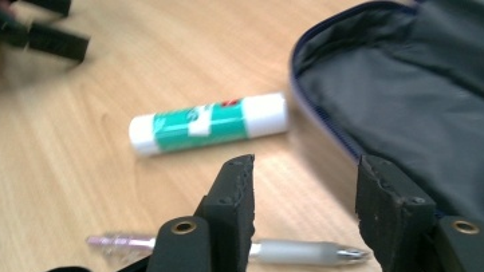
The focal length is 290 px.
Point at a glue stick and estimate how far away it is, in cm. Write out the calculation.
Pixel: (250, 117)
Edge pixels: (130, 138), (285, 111)
Apparent size = √((285 - 130)² + (138 - 111)²) = 157 px
True size ≈ 9.6 cm
Depth = focal length · true size / apparent size = 290 · 9.6 / 157 = 17.7 cm
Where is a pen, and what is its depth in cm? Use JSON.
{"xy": [125, 247], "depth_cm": 15.9}
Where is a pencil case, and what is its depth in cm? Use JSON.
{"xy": [420, 77], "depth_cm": 20.4}
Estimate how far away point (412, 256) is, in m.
0.07
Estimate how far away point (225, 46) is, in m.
0.26
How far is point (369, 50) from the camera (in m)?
0.22
